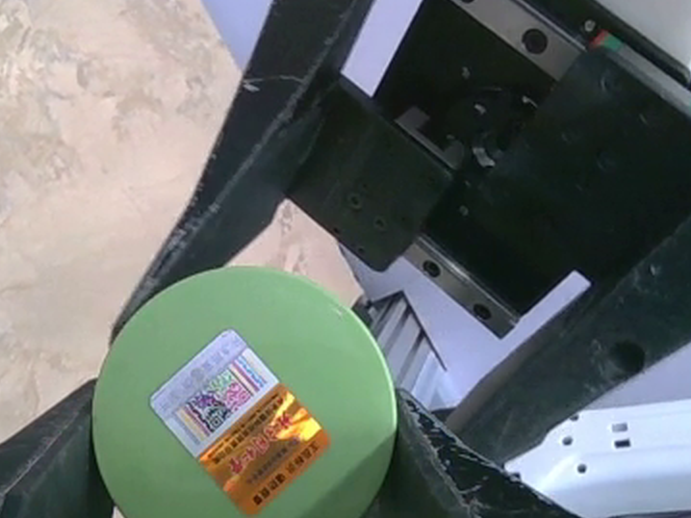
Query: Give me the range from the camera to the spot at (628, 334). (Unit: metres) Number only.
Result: 0.165
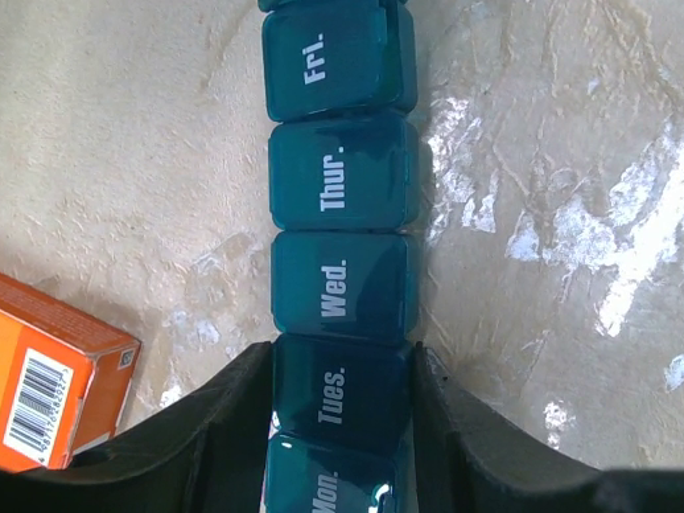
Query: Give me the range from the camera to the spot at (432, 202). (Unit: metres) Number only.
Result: 0.152
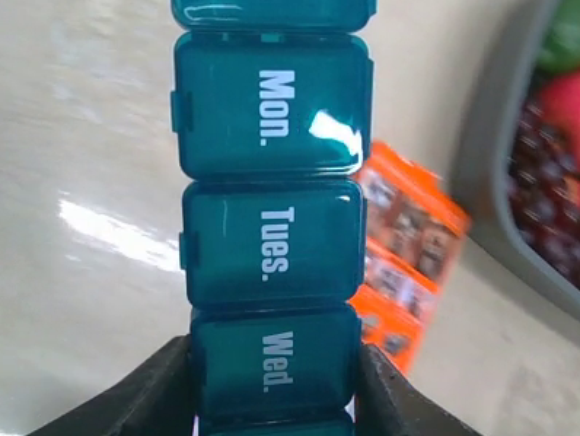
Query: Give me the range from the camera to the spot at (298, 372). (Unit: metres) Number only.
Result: 0.130
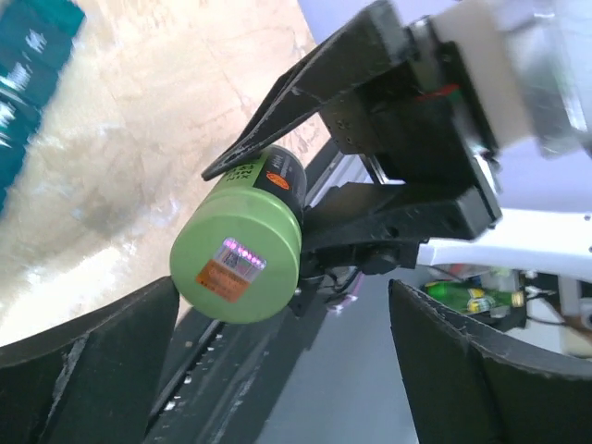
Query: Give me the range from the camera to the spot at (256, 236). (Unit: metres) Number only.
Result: 0.131
